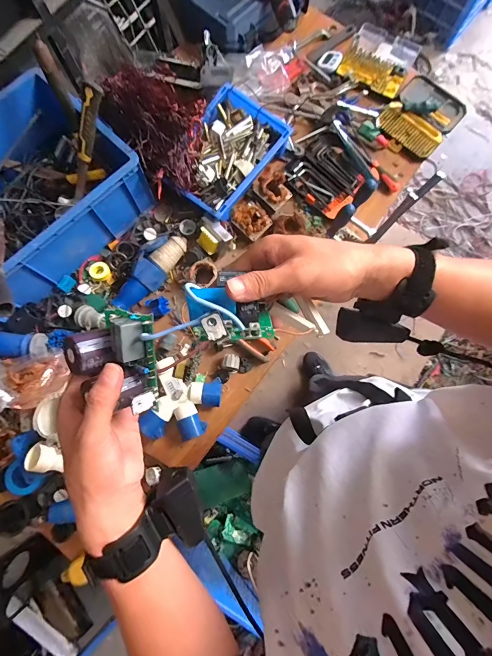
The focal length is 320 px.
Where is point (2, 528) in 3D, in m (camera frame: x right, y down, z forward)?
(-0.498, 0.411, 0.662)

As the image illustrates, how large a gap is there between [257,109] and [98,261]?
1.870 feet

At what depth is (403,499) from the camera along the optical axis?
293mm

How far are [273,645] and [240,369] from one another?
54.3cm

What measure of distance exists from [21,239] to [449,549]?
37.91 inches

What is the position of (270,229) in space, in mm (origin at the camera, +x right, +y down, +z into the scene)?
(65, -259, 848)

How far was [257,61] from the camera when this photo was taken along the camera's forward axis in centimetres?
91.9

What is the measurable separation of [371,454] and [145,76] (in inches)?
34.46

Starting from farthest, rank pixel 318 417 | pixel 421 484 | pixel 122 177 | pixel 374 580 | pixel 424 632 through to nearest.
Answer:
1. pixel 122 177
2. pixel 318 417
3. pixel 421 484
4. pixel 374 580
5. pixel 424 632

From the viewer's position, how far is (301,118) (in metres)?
0.95

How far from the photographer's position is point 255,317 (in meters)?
0.25

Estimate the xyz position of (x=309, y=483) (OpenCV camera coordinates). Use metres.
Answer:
(0.077, 0.190, 0.395)

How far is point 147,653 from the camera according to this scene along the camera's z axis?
25.6 centimetres

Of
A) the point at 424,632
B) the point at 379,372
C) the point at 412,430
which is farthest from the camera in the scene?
the point at 379,372

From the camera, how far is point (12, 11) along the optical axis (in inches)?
27.63

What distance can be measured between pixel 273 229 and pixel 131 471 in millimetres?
701

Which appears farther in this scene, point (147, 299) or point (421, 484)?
point (147, 299)

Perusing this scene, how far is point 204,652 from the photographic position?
0.28m

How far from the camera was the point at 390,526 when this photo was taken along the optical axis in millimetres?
278

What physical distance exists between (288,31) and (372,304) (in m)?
1.01

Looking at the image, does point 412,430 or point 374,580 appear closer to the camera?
point 374,580

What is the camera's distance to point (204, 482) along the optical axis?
4.060ft

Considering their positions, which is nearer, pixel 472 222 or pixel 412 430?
pixel 412 430
